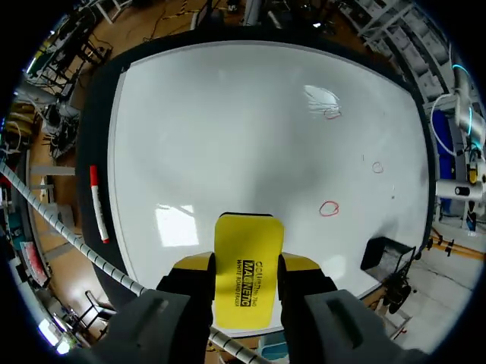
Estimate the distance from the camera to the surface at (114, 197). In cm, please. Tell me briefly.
I'd say 19.8 centimetres.
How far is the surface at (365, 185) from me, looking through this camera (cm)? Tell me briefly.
The depth is 24.0 centimetres.
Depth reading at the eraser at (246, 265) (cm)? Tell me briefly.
Approximately 9.8 centimetres.
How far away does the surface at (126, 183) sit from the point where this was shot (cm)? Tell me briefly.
Its depth is about 20.0 centimetres.
